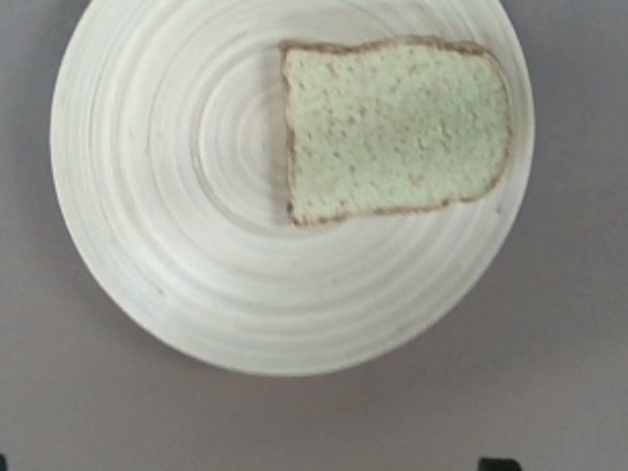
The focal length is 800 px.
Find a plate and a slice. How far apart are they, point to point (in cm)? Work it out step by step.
Plate: pixel (166, 113), depth ≈ 49.7 cm
Slice: pixel (397, 123), depth ≈ 50.1 cm
Difference across the image ≈ 14.5 cm
Depth difference = 50.1 − 49.7 = 0.4 cm
Total distance = √(difference across the image² + depth difference²) = √(14.5² + 0.4²) = 14.5 cm
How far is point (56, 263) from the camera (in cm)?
52.3
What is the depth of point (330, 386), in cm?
58.2
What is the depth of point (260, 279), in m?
0.53
